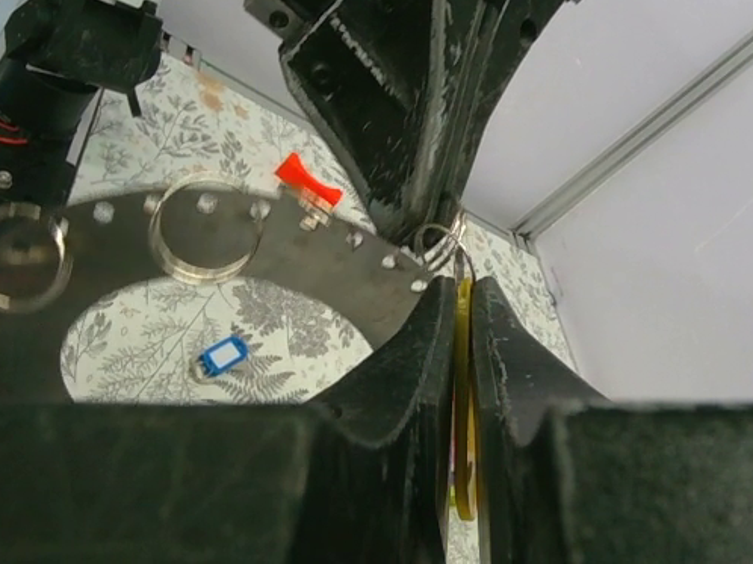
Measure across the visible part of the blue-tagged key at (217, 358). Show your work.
True size ≈ 4.1 cm
Endpoints: (202, 368), (243, 343)
Size in the image = sqrt((243 - 202)^2 + (368 - 343)^2) = 48 px
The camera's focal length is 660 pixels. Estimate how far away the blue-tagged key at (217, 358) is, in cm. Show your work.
Depth = focal length * true size / size in the image = 660 * 4.1 / 48 = 56.4 cm
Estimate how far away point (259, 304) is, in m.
0.595
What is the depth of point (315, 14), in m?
0.216
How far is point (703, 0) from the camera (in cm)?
93.6
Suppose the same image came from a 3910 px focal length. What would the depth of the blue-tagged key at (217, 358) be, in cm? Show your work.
Depth = focal length * true size / size in the image = 3910 * 4.1 / 48 = 334.0 cm
